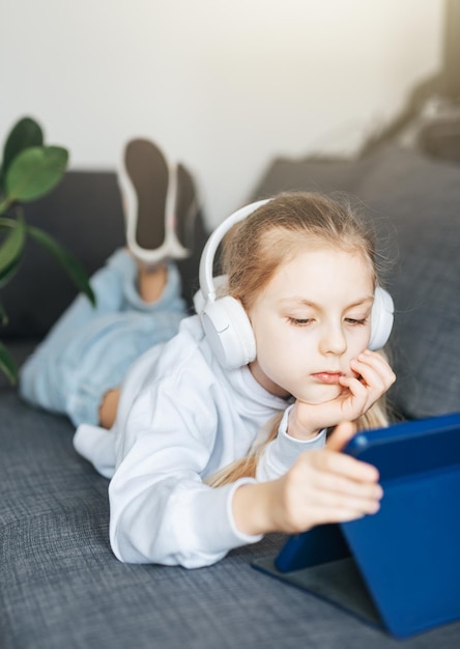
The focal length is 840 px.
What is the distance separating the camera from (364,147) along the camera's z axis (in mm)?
2359

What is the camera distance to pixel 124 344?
1.61m

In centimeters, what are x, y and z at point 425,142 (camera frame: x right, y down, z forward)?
(48, -45, 208)

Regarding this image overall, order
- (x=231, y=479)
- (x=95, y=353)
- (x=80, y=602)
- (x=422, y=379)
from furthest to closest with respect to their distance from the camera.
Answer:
(x=95, y=353) > (x=422, y=379) > (x=231, y=479) > (x=80, y=602)

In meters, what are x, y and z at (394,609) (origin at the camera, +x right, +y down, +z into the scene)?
(0.14, 0.25, 0.74)

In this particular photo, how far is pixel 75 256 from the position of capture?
2.02 meters

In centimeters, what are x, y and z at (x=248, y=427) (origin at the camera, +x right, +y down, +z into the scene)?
(2, 13, 109)

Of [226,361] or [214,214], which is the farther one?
[214,214]

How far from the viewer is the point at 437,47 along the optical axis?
8.27ft

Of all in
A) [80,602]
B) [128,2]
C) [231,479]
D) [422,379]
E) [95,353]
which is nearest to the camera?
[80,602]

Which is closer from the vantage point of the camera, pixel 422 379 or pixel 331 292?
pixel 331 292

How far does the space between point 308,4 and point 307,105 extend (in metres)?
0.27

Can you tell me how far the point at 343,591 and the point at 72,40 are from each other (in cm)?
177

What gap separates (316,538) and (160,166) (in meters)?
1.07

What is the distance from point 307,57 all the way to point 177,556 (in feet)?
6.07

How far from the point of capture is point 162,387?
1.02 meters

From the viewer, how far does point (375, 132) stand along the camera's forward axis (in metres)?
2.40

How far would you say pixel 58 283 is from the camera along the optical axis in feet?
6.63

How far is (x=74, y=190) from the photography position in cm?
207

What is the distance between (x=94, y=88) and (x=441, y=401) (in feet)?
4.58

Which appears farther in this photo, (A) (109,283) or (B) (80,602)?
(A) (109,283)

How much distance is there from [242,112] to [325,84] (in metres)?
0.27

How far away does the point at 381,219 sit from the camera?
147 cm
